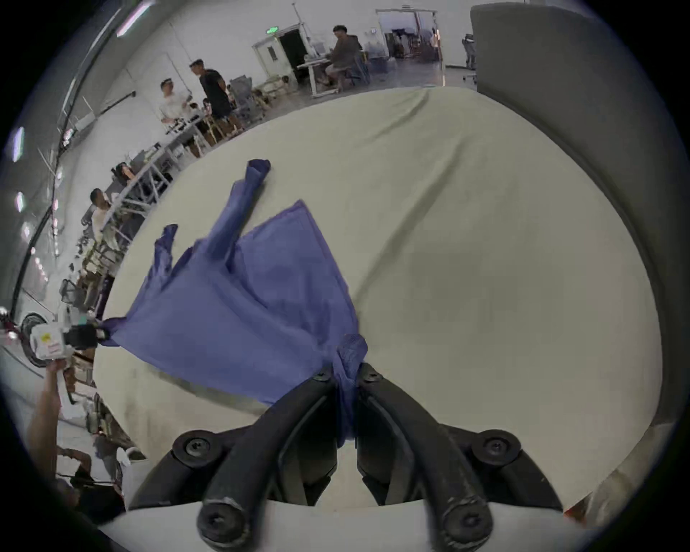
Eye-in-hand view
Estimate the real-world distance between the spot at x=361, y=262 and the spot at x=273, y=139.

A straight line from the spot at x=361, y=262 to the spot at x=273, y=139 would be 685 mm long.

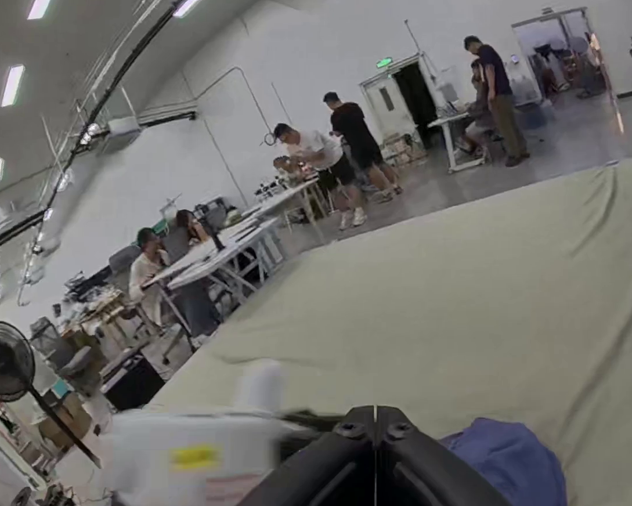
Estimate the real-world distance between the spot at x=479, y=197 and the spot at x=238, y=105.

A straight line from the spot at x=479, y=197 to the spot at x=238, y=105 would be 7257 mm long.

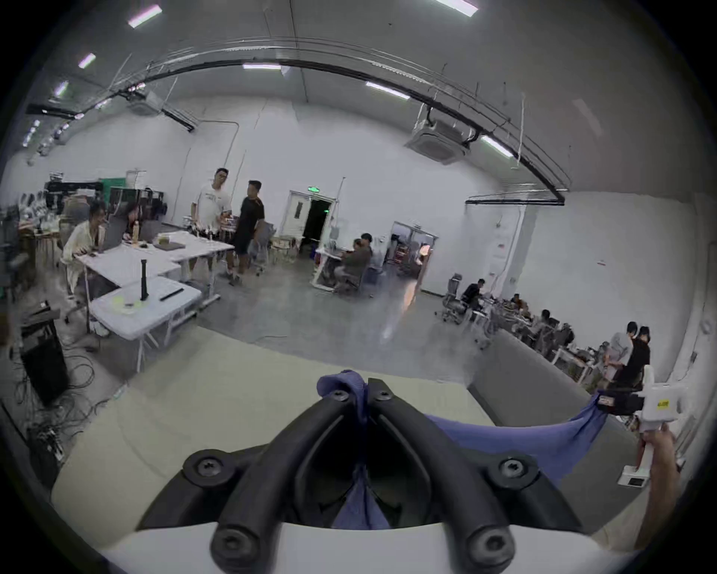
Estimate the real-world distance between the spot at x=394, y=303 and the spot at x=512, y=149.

A straight line from the spot at x=394, y=303 to the spot at x=512, y=149 would be 4253 mm long.

